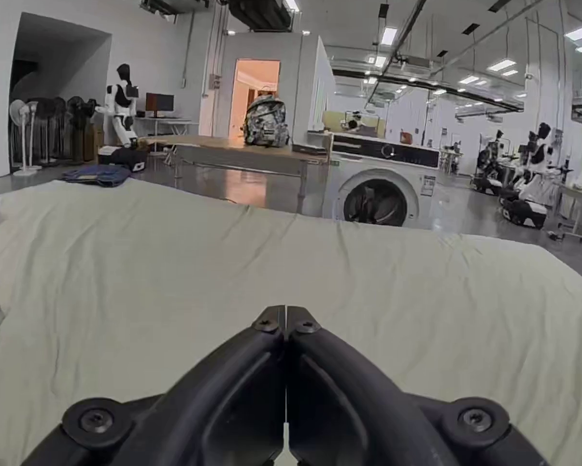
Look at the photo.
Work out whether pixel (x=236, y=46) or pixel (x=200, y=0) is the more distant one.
pixel (x=236, y=46)
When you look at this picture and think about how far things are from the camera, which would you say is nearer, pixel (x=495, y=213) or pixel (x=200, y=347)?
pixel (x=200, y=347)
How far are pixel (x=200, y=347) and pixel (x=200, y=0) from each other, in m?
6.51 m
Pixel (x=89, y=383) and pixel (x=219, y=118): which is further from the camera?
pixel (x=219, y=118)
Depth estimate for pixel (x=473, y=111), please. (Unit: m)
5.86 m
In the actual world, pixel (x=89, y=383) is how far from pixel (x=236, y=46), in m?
7.14 m
